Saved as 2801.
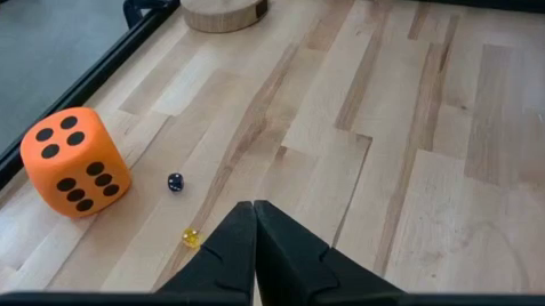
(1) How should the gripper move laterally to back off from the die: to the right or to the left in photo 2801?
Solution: Right
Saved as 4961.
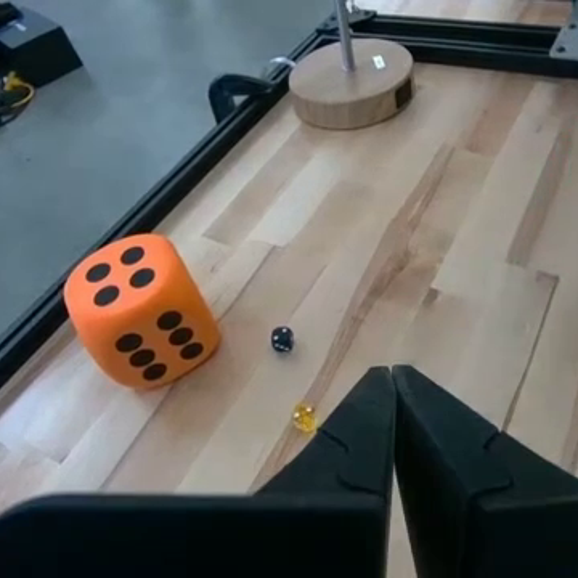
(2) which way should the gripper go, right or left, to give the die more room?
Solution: Right
